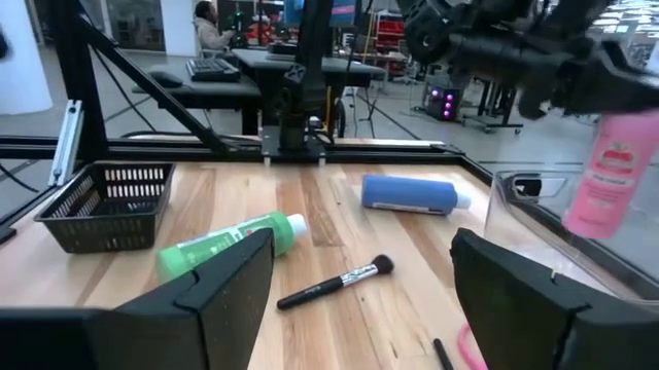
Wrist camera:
Camera-to-bin wall at (521, 210) range in cm? Reply in plain English.
=> Somewhere near 38.3 centimeters.
Compute the depth difference, the surface at (169, 164) minus the pink bottle at (611, 172). Answer in cm. Reply in plain English.
=> Approximately 15.9 centimeters.
Estimate how far from the lens the brush at (336, 283) is. Answer in cm. Reply in plain English.
=> I'd say 34.3 centimeters.
camera to the surface at (447, 16) distance pls
Answer in cm. Reply in plain English.
=> Maybe 38.9 centimeters.
what depth is the surface at (579, 36) at
Answer in cm. Reply in plain English.
=> Estimated at 32.4 centimeters.
Depth reading at the surface at (633, 97) in cm? Reply in plain English.
=> That's 28.8 centimeters.
